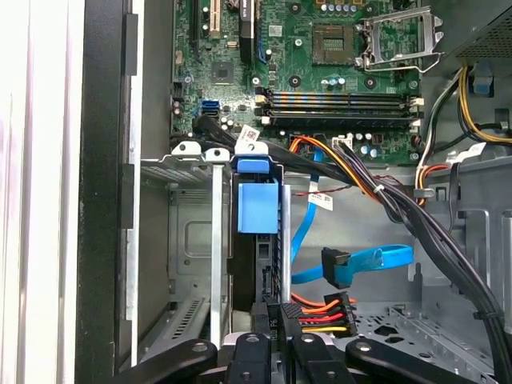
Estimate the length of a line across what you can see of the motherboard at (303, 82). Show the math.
Real span ≈ 24.0 cm
Endpoints: (173, 82), (419, 82)
Span in the image = 419 - 173 = 246 px
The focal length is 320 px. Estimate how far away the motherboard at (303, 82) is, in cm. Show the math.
Distance from the camera = focal length × real span / span in the image = 320 × 24.0 / 246 = 31.2 cm
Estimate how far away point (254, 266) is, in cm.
17.0
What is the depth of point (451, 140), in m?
0.322
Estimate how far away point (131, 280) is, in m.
0.154
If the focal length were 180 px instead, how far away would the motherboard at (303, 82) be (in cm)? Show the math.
Distance from the camera = focal length × real span / span in the image = 180 × 24.0 / 246 = 17.6 cm
